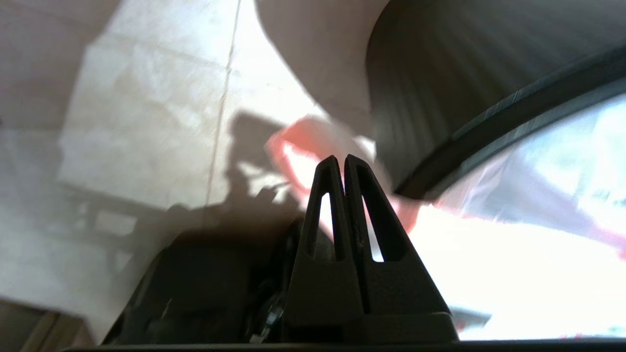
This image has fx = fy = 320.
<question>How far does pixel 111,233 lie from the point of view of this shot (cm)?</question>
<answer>about 61.7cm</answer>
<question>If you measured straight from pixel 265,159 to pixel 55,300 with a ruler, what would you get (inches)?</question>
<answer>about 30.3in</answer>
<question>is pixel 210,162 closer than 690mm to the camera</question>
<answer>yes</answer>
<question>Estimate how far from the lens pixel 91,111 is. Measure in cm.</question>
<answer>about 42.9cm</answer>
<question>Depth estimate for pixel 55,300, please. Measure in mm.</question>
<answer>about 820mm</answer>
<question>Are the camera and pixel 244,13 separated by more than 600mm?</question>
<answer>no</answer>
